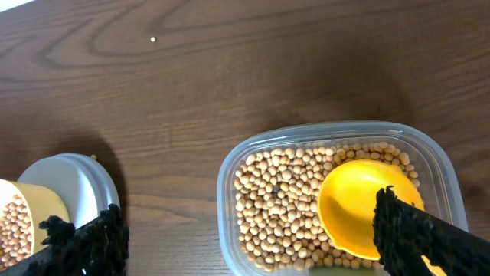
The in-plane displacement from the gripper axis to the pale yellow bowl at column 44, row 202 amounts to 197 millimeters left and 90 millimeters down.
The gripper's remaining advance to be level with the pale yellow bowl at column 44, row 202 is 122 millimeters.
